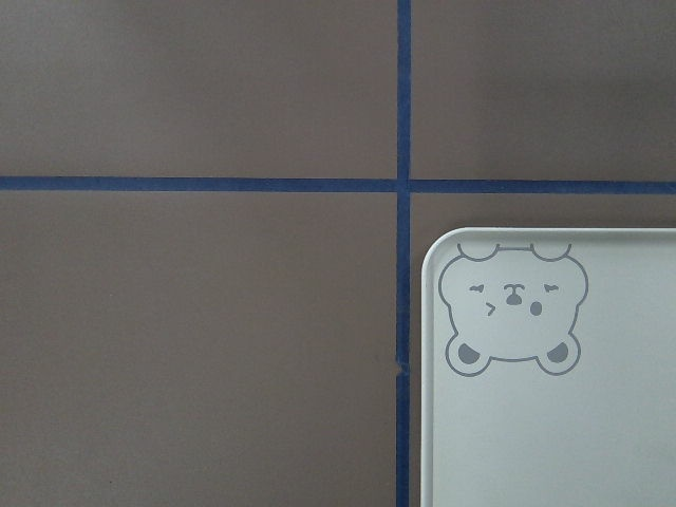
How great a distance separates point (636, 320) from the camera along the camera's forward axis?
371mm

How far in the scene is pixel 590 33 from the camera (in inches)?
14.45

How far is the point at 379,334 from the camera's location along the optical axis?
1.197ft

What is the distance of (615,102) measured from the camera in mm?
369

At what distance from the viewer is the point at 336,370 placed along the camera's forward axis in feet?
1.195

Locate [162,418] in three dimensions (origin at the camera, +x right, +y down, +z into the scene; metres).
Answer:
(-0.129, 0.119, 0.360)

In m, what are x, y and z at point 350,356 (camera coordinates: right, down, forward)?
(0.009, 0.074, 0.364)

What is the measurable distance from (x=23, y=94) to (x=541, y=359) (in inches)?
16.78

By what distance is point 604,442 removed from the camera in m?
0.370

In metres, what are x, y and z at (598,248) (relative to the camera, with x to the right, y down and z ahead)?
(0.195, -0.006, 0.368)

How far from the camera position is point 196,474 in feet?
1.186

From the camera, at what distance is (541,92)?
366mm

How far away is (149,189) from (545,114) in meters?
0.298

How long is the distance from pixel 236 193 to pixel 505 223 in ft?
0.659

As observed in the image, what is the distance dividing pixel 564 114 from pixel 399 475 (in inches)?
11.69

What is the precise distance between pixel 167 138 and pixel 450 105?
209 millimetres

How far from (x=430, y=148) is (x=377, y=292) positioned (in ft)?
0.372

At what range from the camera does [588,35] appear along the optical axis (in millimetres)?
367
